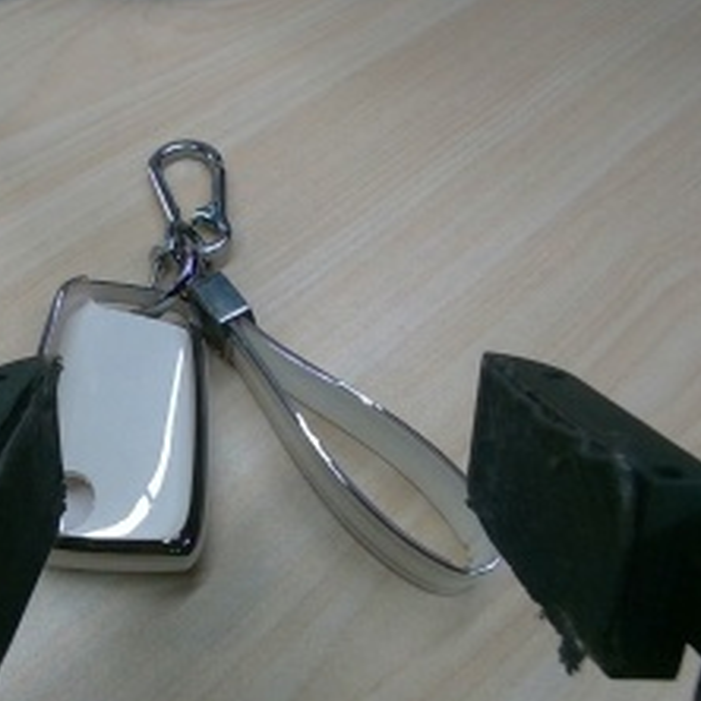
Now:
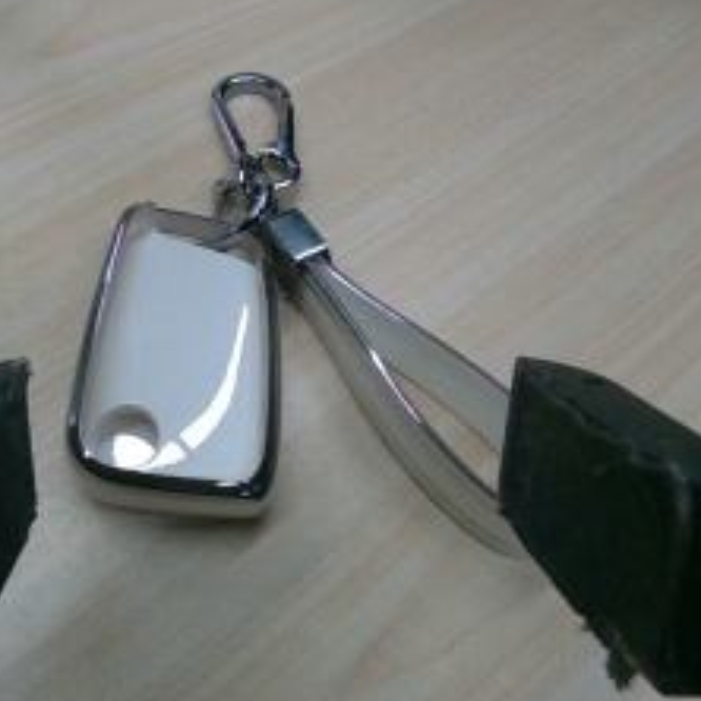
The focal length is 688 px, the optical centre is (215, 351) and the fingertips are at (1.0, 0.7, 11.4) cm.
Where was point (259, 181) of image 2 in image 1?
[187, 247]
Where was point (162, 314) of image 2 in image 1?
[99, 381]
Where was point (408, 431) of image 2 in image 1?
[331, 482]
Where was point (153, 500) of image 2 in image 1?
[93, 560]
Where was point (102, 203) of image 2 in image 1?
[47, 276]
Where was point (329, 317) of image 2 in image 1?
[255, 374]
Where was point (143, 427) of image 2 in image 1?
[83, 492]
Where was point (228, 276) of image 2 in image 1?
[160, 340]
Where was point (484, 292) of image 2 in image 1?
[411, 335]
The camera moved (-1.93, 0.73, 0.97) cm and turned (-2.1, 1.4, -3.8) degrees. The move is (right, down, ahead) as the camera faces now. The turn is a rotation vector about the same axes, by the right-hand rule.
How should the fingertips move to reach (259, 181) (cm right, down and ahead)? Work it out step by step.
In image 1: (187, 247)
Lens distortion: small
With the camera's turn undone = (187, 247) rotated by (2.1, -1.4, 3.8) degrees = (178, 219)
Disparity in x = 178 - 259 = -81 px
Pixels from centre = 178 - 215 = -37 px
Depth = (focal length · move right - pixels from centre · move ahead) / disparity = (688 · (-1.93) - (-37) · 0.97) / (-81) = (-1327.84 - (-35.89)) / (-81) = -1291.95 / (-81) = 16.0 cm
Right of the camera = (x - centre x) · depth / focal length = (259 - 215) · 16.0 / 688 = 1.0 cm
Down from the camera = (y - centre y) · depth / focal length = (181 - 351) · 16.0 / 688 = -4.0 cm
Offset = (right, down, depth) - fingertips = (1.0, -4.0, 16.0) - (1.0, 0.7, 11.4) = (0.0, -4.7, 4.6) cm
Between the fingers? no
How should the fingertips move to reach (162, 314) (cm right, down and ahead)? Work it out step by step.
In image 1: (99, 381)
Lens distortion: small
With the camera's turn undone = (99, 381) rotated by (2.1, -1.4, 3.8) degrees = (81, 348)
Disparity in x = 81 - 162 = -81 px
Pixels from centre = 81 - 215 = -134 px
Depth = (focal length · move right - pixels from centre · move ahead) / disparity = (688 · (-1.93) - (-134) · 0.97) / (-81) = (-1327.84 - (-129.98)) / (-81) = -1197.86 / (-81) = 14.8 cm
Right of the camera = (x - centre x) · depth / focal length = (162 - 215) · 14.8 / 688 = -1.1 cm
Down from the camera = (y - centre y) · depth / focal length = (314 - 351) · 14.8 / 688 = -0.8 cm
Offset = (right, down, depth) - fingertips = (-1.1, -0.8, 14.8) - (1.0, 0.7, 11.4) = (-2.1, -1.5, 3.4) cm
Between the fingers? no
